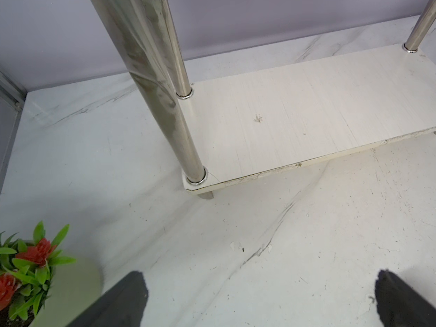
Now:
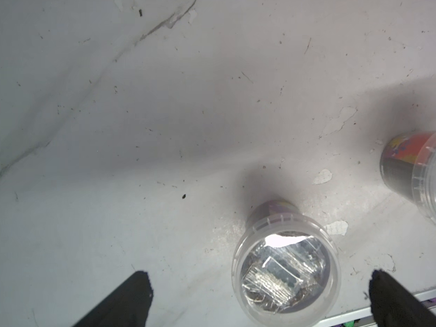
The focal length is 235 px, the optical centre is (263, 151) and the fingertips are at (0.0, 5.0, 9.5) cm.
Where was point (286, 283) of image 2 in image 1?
out of view
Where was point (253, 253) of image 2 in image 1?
out of view
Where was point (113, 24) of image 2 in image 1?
[228, 257]
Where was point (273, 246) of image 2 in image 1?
out of view
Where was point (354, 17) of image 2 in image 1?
[356, 238]
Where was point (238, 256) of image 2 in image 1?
out of view
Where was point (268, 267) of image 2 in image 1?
out of view
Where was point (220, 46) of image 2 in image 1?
[286, 263]
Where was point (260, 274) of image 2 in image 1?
out of view
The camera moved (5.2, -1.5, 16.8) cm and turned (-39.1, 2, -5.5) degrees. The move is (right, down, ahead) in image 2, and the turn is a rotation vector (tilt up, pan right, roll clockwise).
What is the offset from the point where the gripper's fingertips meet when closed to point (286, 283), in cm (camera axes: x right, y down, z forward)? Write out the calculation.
Same point in image 1: out of view, so can't triangulate
Depth ≈ 15.2 cm
Right of the camera ≈ 1.5 cm
Down from the camera ≈ 8.0 cm
From the fingertips = (right, down, depth) − fingertips = (1.5, 8.0, 15.2) − (0.0, 5.0, 9.5) = (1.5, 3.0, 5.7) cm
Is that point where the fingertips would close? no
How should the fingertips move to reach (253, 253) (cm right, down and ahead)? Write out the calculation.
Same point in image 1: out of view, so can't triangulate
Depth ≈ 14.5 cm
Right of the camera ≈ -0.6 cm
Down from the camera ≈ 5.9 cm
From the fingertips = (right, down, depth) − fingertips = (-0.6, 5.9, 14.5) − (0.0, 5.0, 9.5) = (-0.6, 0.9, 5.0) cm
Is that point where the fingertips would close? no
